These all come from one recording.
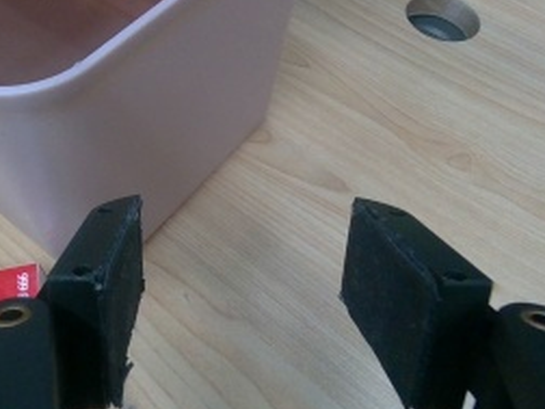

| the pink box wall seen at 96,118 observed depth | 12.5 centimeters. |
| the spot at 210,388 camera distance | 19.5 centimeters. |
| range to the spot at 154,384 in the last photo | 19.2 centimeters. |
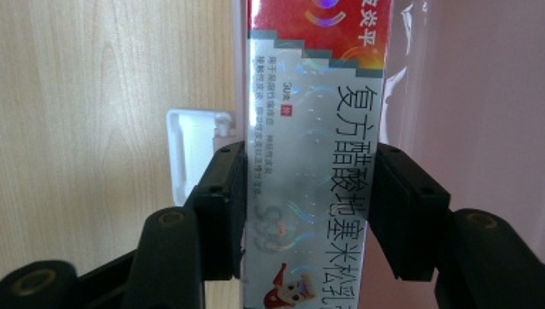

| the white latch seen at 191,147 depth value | 13.6 centimeters. |
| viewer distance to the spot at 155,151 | 23.8 centimeters. |
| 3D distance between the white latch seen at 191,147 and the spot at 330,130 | 7.6 centimeters. |
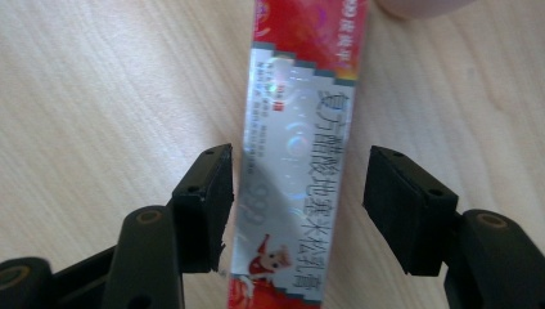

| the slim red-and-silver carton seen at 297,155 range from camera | 10.7 centimeters. |
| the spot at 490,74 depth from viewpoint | 12.8 centimeters. |
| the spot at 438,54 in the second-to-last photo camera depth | 24.2 centimeters. |
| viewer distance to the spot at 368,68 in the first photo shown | 31.0 centimeters. |
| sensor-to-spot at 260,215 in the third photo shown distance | 11.0 centimeters. |
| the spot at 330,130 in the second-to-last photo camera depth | 8.0 centimeters. |
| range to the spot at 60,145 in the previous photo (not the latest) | 22.9 centimeters. |
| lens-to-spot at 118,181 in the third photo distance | 12.9 centimeters. |
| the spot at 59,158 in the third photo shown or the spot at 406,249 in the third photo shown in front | The spot at 406,249 in the third photo shown. |
